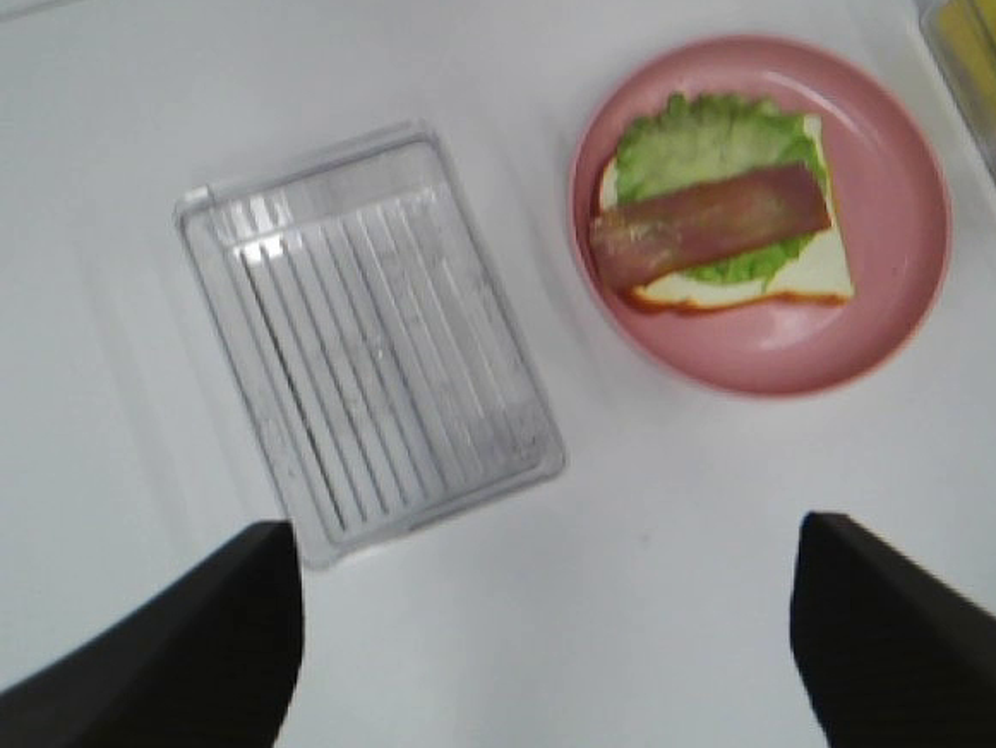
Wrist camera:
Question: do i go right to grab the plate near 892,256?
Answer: yes

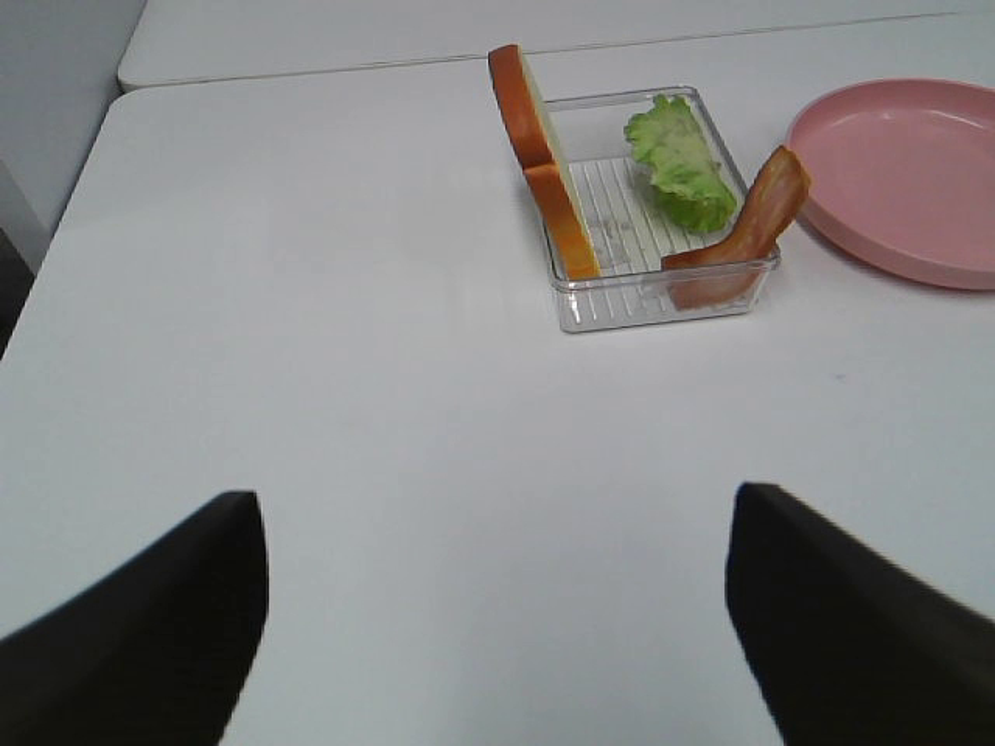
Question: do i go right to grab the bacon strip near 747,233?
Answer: yes

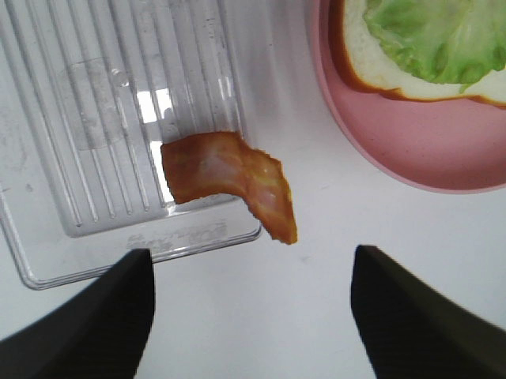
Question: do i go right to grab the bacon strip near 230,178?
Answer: no

